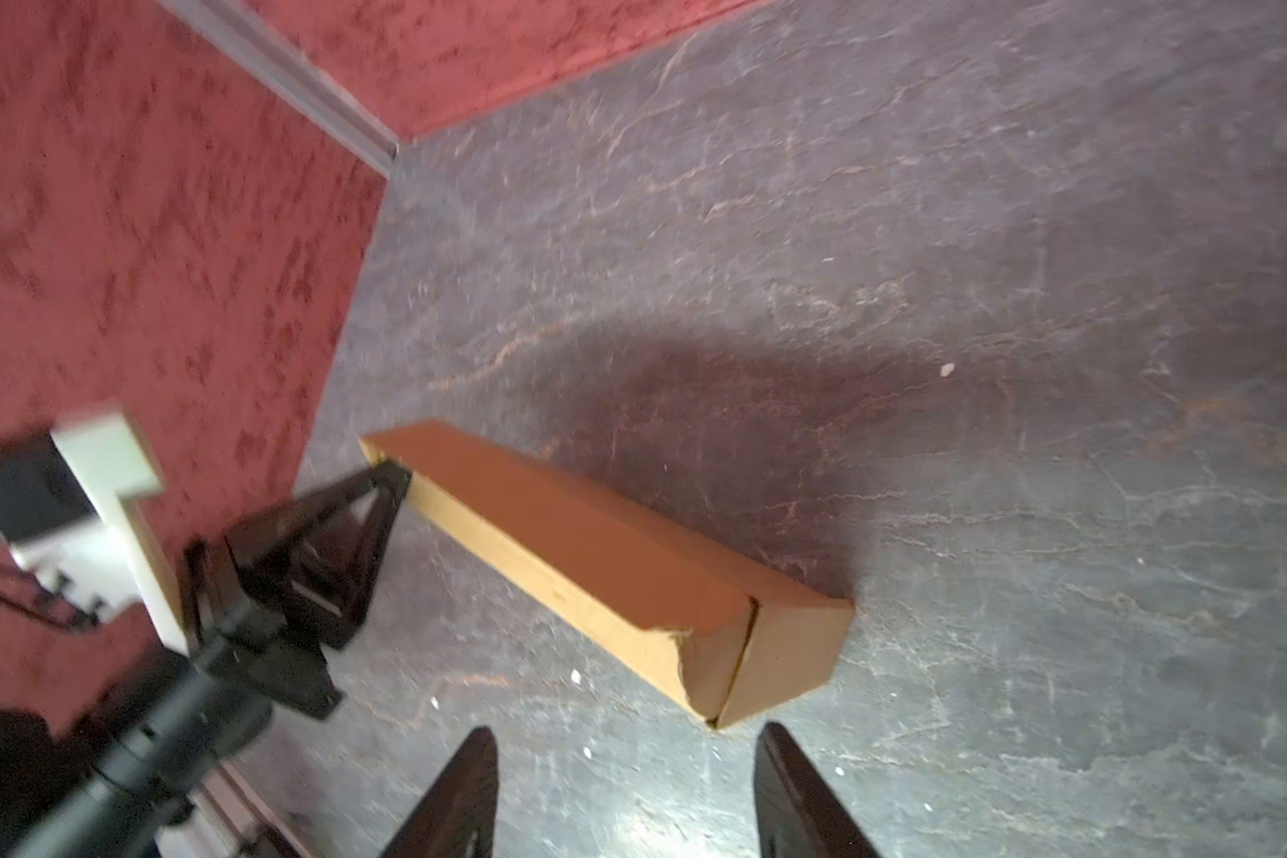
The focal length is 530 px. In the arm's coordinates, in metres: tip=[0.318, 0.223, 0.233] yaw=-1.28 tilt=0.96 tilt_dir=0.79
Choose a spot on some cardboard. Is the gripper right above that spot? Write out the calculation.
Cardboard: at (713, 626)
Going straight down, the gripper lands at: (859, 686)
Error right in the image: about -0.003 m
Error up in the image: about 0.022 m
Image right, in the arm's axes = (cos(yaw), sin(yaw)) = (cos(-1.28), sin(-1.28)) = (0.287, -0.958)
Image up, in the arm's axes = (-sin(yaw), cos(yaw)) = (0.958, 0.287)
Move = error right * image right + error up * image up = -0.003 * (0.287, -0.958) + 0.022 * (0.958, 0.287) = (0.020, 0.009) m
Goal = tip + move = (0.318, 0.223) + (0.020, 0.009) = (0.338, 0.232) m
Length of the move = sqrt(0.020^2 + 0.009^2) = 0.022 m
Lined up (within 0.02 m)? 0.022 >= 0.02, so no
